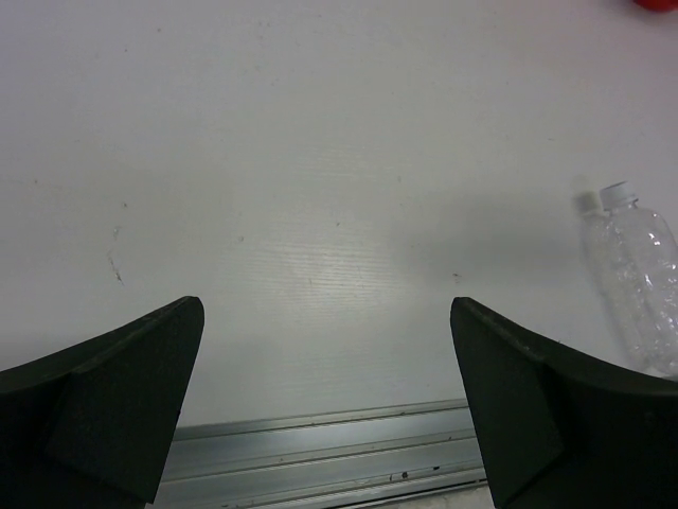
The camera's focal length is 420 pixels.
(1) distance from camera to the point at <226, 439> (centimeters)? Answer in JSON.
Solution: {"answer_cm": 31.8}
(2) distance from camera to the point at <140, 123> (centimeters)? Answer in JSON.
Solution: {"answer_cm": 32.4}
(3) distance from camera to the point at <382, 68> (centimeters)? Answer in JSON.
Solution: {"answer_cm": 40.2}
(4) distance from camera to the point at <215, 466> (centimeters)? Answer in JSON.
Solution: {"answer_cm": 31.5}
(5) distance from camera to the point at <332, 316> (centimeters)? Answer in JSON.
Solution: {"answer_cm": 35.4}
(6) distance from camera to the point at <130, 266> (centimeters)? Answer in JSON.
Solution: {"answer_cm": 30.9}
